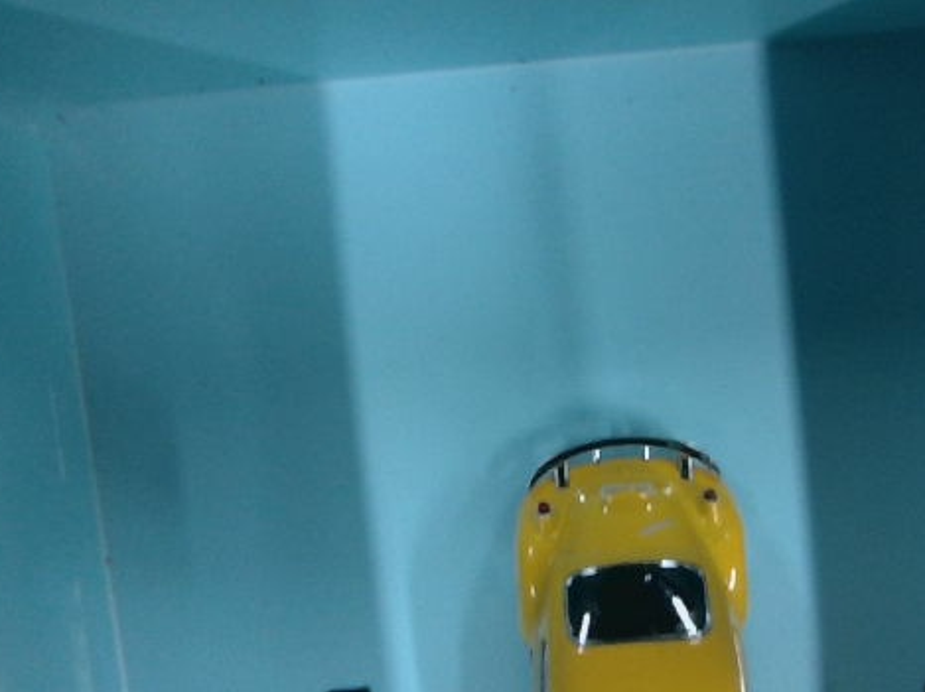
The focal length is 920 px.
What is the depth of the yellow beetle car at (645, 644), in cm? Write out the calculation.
Physical size ~ 4.1 cm
Endpoints: (531, 651), (740, 640)
Apparent size = sqrt((740 - 531)**2 + (651 - 640)**2) = 209 px
Distance from the camera = focal length * physical size / apparent size = 920 * 4.1 / 209 = 18.0 cm
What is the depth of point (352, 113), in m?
0.201
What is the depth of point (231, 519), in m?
0.208
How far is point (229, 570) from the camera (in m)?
0.210
